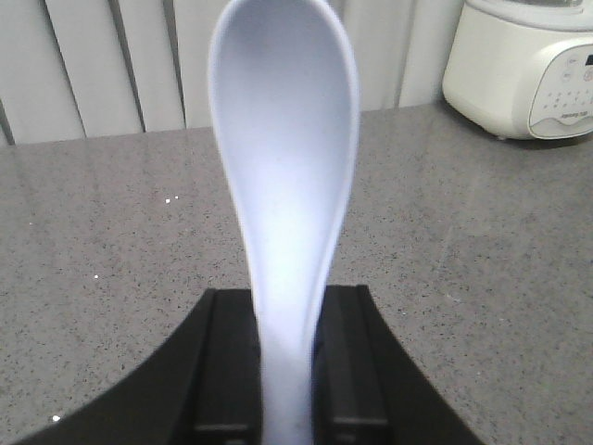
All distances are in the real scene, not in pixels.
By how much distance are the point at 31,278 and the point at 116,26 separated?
0.342 m

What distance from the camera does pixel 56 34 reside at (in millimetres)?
581

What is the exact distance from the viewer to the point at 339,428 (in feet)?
0.242

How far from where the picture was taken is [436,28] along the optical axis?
2.341 ft

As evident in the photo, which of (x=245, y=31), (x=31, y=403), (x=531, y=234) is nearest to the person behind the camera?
(x=245, y=31)

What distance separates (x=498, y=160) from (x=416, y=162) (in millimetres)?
117

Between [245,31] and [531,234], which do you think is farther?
[531,234]

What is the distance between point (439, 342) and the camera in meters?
0.397

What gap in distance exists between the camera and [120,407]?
0.069 m

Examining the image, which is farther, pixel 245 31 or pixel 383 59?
pixel 383 59

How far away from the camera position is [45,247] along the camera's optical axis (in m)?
0.486

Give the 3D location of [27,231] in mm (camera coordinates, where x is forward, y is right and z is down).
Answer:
(506, -284, 30)

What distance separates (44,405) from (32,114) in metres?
0.436

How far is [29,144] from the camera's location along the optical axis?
0.660 m

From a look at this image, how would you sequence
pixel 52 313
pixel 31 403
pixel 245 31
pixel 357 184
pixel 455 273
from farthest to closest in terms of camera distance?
pixel 357 184
pixel 455 273
pixel 52 313
pixel 31 403
pixel 245 31

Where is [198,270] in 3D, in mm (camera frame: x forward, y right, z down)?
(462, -88, 67)

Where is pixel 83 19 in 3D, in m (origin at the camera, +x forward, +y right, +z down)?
(0.579, -0.255, -0.233)

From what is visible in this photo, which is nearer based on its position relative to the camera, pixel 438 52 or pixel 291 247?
pixel 291 247

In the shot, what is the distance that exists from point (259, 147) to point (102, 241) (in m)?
0.428

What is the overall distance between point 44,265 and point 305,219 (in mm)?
434

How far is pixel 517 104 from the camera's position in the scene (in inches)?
24.69

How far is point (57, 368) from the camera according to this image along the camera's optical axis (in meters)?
0.369

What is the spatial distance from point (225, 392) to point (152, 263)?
40.9 cm
